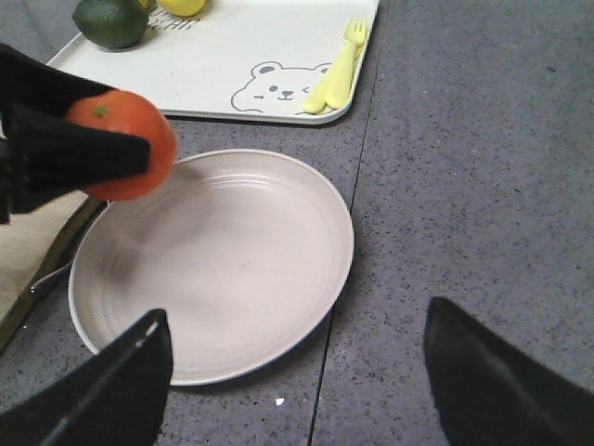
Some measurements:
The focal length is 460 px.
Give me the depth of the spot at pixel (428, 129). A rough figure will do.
412 millimetres

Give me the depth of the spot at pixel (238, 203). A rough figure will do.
373 millimetres

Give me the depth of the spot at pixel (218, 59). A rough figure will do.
534 millimetres

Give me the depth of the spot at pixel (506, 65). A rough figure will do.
463 millimetres

